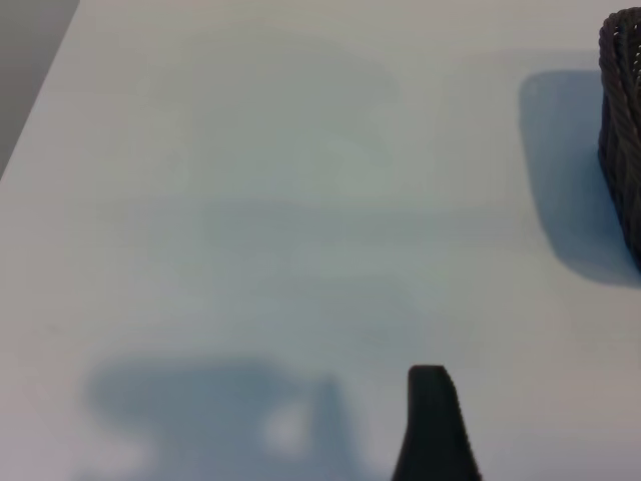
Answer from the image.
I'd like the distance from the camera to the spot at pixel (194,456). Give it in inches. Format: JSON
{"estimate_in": 10.0}
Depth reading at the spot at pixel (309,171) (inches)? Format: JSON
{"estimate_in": 14.0}
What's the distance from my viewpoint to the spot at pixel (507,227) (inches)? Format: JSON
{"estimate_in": 13.0}
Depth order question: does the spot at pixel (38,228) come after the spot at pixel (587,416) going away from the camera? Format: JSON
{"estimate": true}
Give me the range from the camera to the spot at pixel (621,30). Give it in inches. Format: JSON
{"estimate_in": 12.9}
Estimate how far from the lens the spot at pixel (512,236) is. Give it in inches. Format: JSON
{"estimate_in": 12.9}
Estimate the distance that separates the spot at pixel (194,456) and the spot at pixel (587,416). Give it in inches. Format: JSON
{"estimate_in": 7.8}
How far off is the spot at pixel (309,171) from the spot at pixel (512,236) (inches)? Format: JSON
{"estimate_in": 5.5}
